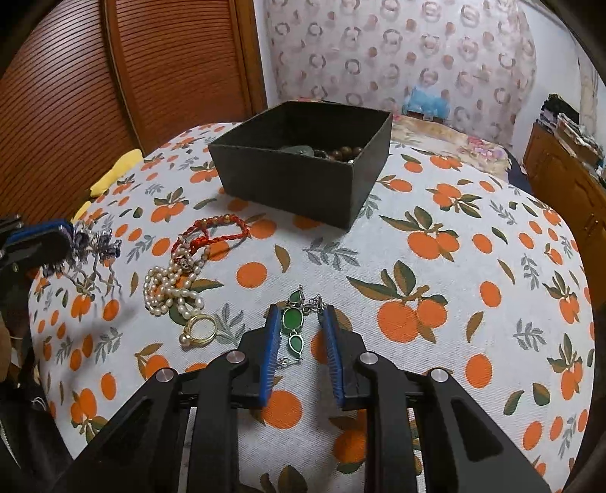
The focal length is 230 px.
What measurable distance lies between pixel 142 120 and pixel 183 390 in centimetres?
100.3

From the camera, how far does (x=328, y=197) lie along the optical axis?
15.5 centimetres

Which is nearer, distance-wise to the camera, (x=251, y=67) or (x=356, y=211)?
(x=356, y=211)

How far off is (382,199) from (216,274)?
149 mm

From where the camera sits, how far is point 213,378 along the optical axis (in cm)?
6.3

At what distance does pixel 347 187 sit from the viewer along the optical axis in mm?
140

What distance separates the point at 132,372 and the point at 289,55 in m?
2.380

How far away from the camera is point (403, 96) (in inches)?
57.82

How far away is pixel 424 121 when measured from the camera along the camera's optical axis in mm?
1015

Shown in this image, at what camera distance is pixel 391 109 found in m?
1.605

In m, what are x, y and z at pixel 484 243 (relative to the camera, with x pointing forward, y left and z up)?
(0.150, -0.152, 0.010)

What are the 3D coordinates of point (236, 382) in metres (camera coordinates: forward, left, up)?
(0.067, 0.022, -0.042)

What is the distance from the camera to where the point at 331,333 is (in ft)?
0.329

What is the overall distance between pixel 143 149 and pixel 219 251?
88.6cm

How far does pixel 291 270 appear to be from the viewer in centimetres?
15.4

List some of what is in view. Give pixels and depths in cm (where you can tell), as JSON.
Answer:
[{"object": "pearl necklace", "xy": [170, 288]}, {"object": "red cord bracelet", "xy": [219, 231]}, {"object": "orange-print cloth", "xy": [454, 265], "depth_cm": 14.2}, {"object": "gold ring", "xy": [200, 328]}, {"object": "ornament", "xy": [95, 243]}, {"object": "green-stone bracelet", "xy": [292, 319]}]

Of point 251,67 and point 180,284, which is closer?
point 180,284

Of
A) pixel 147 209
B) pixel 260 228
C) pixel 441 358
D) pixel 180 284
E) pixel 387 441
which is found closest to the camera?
pixel 387 441
